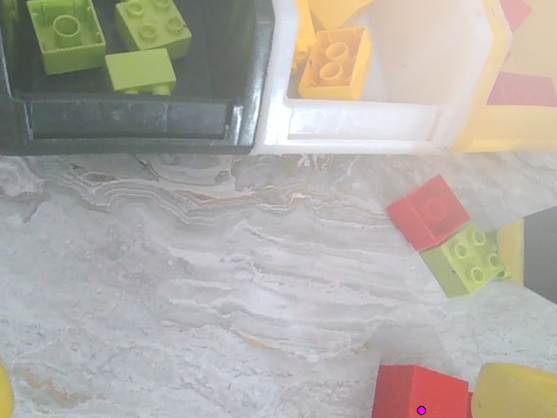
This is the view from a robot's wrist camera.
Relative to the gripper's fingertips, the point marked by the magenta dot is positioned 0.085 m right, 0.105 m down and 0.088 m forward.
